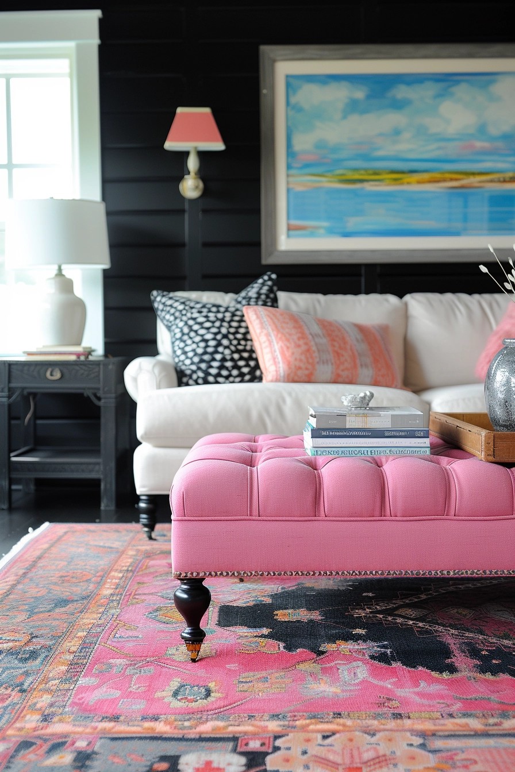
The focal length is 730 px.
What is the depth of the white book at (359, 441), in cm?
177.2
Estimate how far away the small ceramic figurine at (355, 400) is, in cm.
188.0
